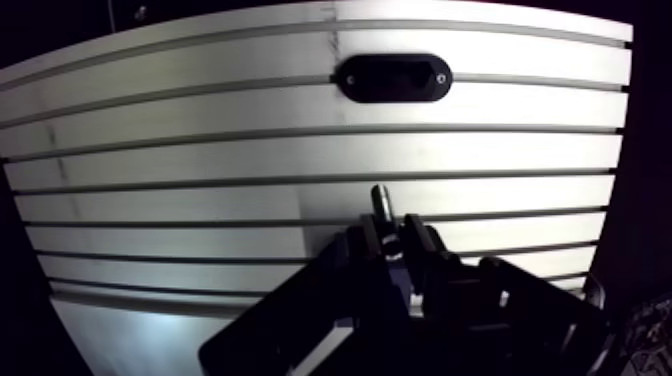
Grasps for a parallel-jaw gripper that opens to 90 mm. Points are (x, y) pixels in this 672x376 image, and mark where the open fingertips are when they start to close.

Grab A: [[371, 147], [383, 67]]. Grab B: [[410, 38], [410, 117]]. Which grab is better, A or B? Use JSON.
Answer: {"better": "B", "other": "finger_hits_object"}

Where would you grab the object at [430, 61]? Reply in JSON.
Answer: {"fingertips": [[392, 120], [401, 33]]}

